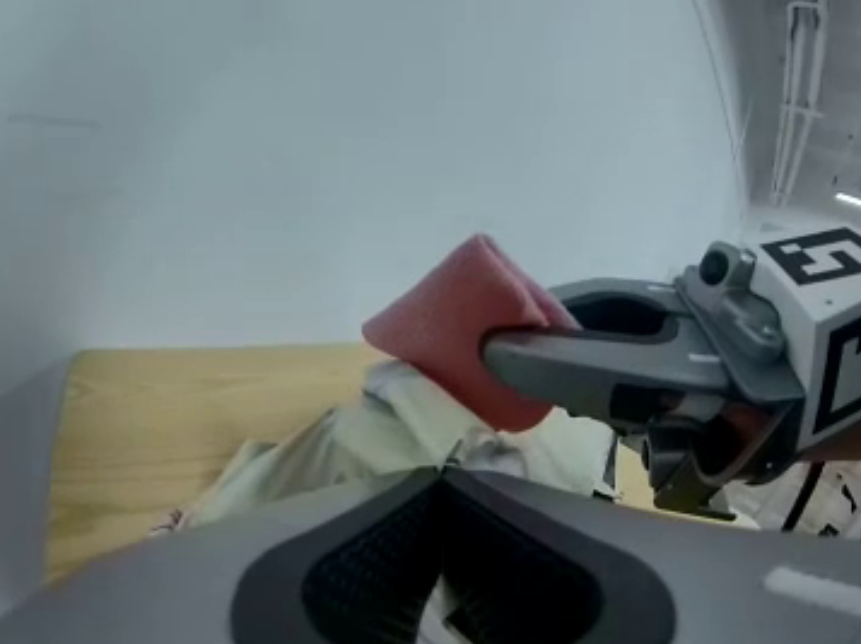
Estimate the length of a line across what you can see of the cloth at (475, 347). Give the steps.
Actual size ≈ 6.7 cm
Edge pixels: (439, 385), (536, 284)
Size in pixels = √((536 - 439)² + (385 - 284)²) = 140 px
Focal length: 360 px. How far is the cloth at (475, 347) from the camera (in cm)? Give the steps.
Depth = focal length × actual size / size in pixels = 360 × 6.7 / 140 = 17.2 cm
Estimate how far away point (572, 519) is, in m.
0.071
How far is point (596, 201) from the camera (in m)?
0.940
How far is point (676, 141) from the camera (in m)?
1.256
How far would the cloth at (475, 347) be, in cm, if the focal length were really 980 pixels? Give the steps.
Depth = focal length × actual size / size in pixels = 980 × 6.7 / 140 = 46.9 cm
